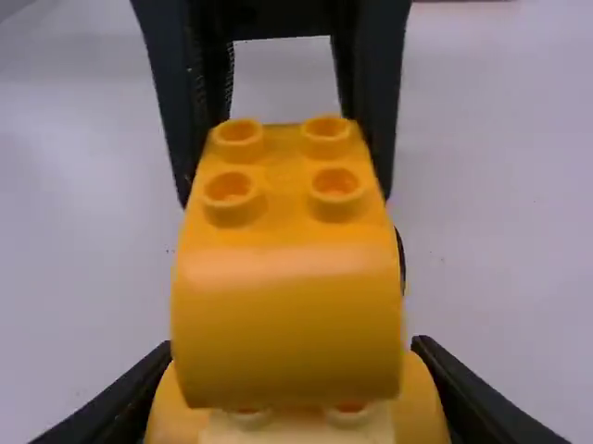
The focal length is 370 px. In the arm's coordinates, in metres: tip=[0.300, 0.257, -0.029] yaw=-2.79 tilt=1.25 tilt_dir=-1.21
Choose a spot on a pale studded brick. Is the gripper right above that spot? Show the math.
Pale studded brick: pixel (296, 431)
Going straight down, the gripper lands at: (300, 359)
Error right in the picture ≈ 0.000 m
Error up in the picture ≈ -0.024 m
Picture right, in the arm's axes = (cos(yaw), sin(yaw)) = (cos(-2.79), sin(-2.79)) = (-0.939, -0.344)
Picture up, in the arm's axes = (-sin(yaw), cos(yaw)) = (0.344, -0.939)
Move = error right × picture right + error up × picture up = 0.000 × (-0.939, -0.344) + (-0.024) × (0.344, -0.939) = (-0.008, 0.023) m
Target = tip + move = (0.300, 0.257) + (-0.008, 0.023) = (0.292, 0.280) m
Length of the move = √((-0.008)² + 0.023²) = 0.024 m
Lined up (within 0.02 m)? 0.024 ≥ 0.02, so no
